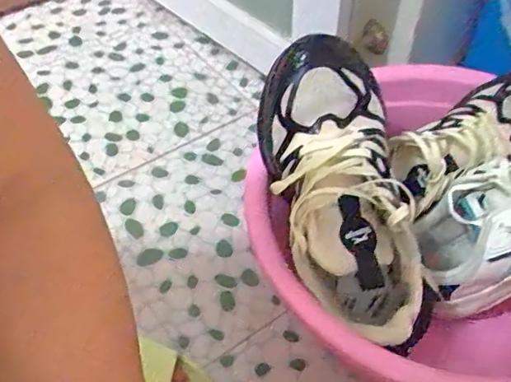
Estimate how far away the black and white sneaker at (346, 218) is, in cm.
46.9
